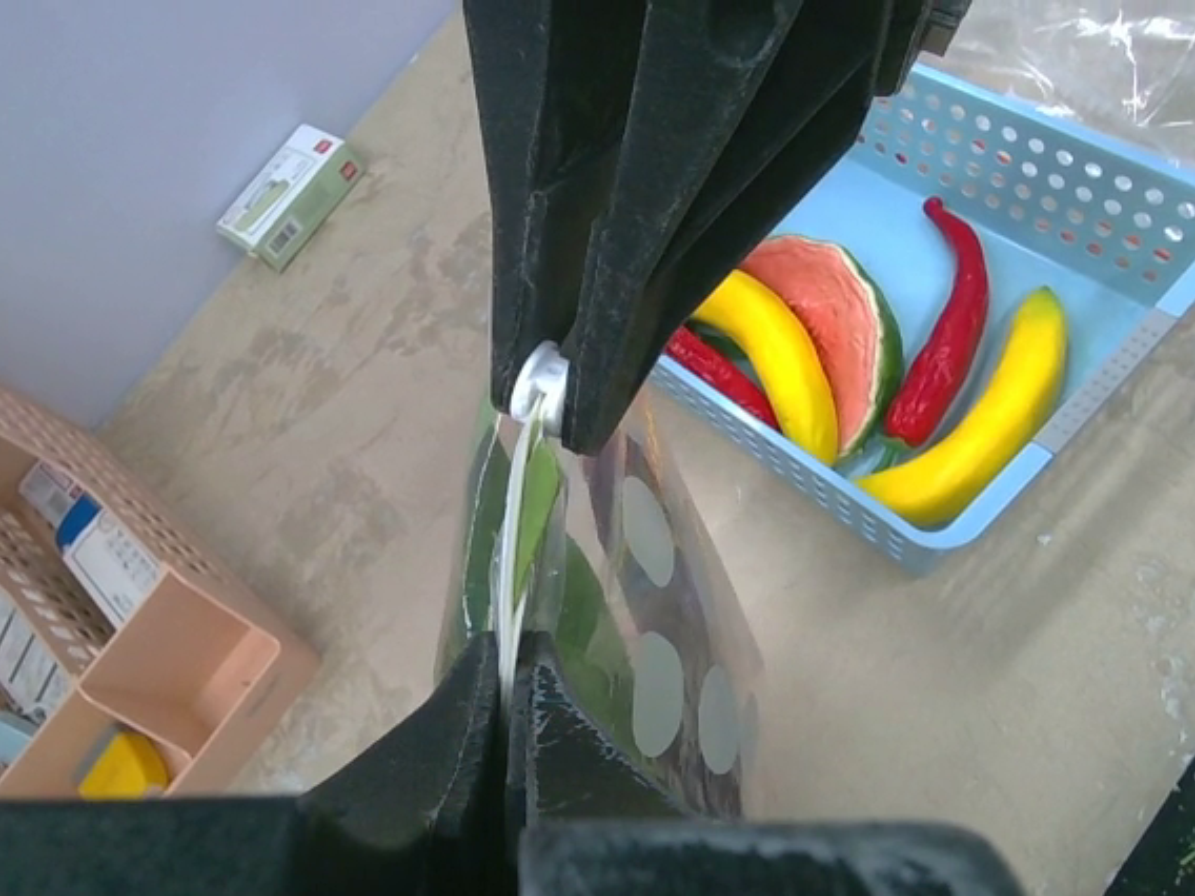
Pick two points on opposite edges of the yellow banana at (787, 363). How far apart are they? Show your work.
Actual span: about 3.3 cm
Opposite edges: (762, 383), (812, 345)
Span in the image = sqrt((812 - 762)^2 + (383 - 345)^2) = 63 px
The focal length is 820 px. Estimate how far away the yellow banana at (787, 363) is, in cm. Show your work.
Distance from the camera = focal length * actual span / span in the image = 820 * 3.3 / 63 = 43.0 cm
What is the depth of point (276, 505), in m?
0.566
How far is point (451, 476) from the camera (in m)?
0.528
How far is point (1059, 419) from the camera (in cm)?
33.9
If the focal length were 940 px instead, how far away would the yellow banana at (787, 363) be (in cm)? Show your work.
Distance from the camera = focal length * actual span / span in the image = 940 * 3.3 / 63 = 49.2 cm
